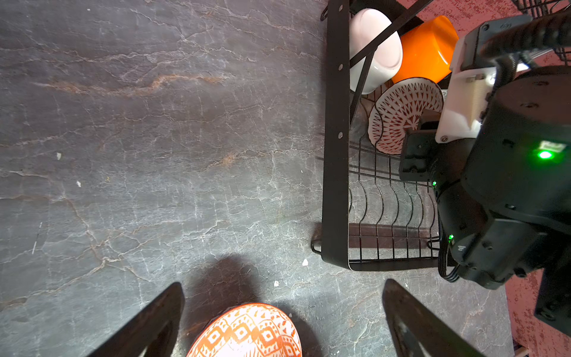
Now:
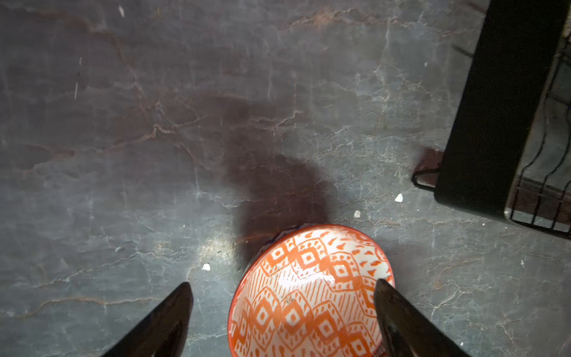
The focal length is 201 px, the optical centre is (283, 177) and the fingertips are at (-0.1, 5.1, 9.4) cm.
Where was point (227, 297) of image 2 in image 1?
out of view
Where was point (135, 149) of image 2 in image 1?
[85, 281]
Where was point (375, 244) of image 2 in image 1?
[278, 309]
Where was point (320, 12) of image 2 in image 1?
[226, 156]
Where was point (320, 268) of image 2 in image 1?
[252, 338]
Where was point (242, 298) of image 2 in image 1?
out of view
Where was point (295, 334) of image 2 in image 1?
out of view
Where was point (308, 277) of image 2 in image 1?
[243, 350]
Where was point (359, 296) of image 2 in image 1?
[282, 353]
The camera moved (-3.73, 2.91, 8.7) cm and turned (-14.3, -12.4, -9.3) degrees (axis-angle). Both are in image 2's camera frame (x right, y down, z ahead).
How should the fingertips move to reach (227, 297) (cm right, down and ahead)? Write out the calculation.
Same point in image 1: out of view, so can't triangulate
Estimated depth ≈ 17.8 cm
Right of the camera ≈ -4.9 cm
Down from the camera ≈ 9.9 cm
From the fingertips = (right, down, depth) − fingertips = (-4.9, 9.9, 17.8) − (-0.1, 5.1, 9.4) = (-4.8, 4.8, 8.4) cm
Is that point where the fingertips would close? no
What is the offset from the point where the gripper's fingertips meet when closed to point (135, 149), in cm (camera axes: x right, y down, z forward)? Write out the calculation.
Same point in image 1: (85, 281)
Lens distortion: small, but non-square pixels can throw off triangulation
Estimated depth ≈ 14.6 cm
Right of the camera = (x − centre x) × depth / focal length = (135 − 283) × 14.6 / 201 = -10.8 cm
Down from the camera = (y − centre y) × depth / focal length = (149 − 177) × 14.6 / 201 = -2.0 cm
From the fingertips = (right, down, depth) − fingertips = (-10.8, -2.0, 14.6) − (-0.1, 5.1, 9.4) = (-10.7, -7.1, 5.2) cm
Is that point where the fingertips would close? no
